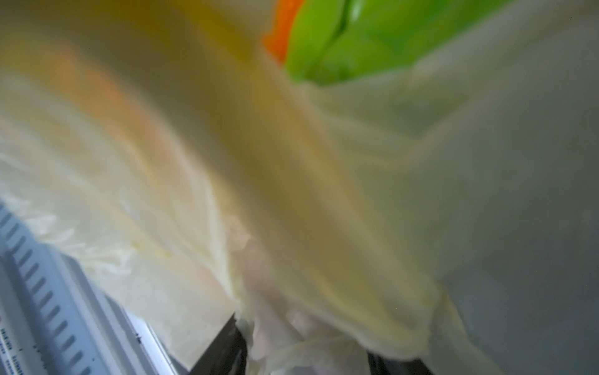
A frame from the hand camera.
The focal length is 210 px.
- excess range of the spot at <144, 363> relative to the spot at <386, 343>: 0.05 m
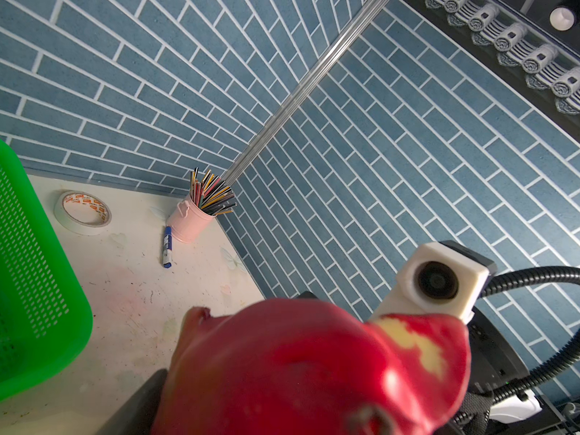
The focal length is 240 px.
- excess range of the spot at <203, 191> relative to the spot at <13, 276>: 0.32 m
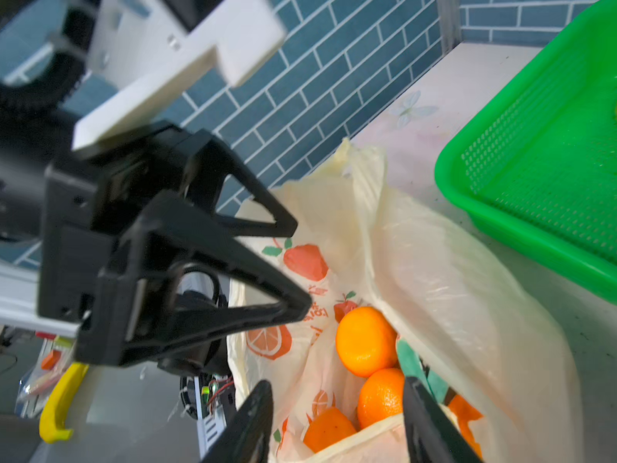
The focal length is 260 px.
- excess range of the spot at <213, 411> relative to the spot at <501, 120>: 0.07 m
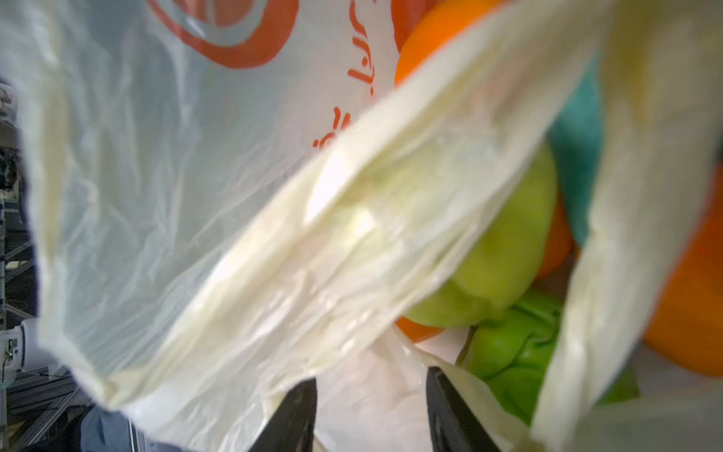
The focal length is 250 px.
- excess range of the spot at <321, 418> relative to the spot at <465, 404>: 0.10 m
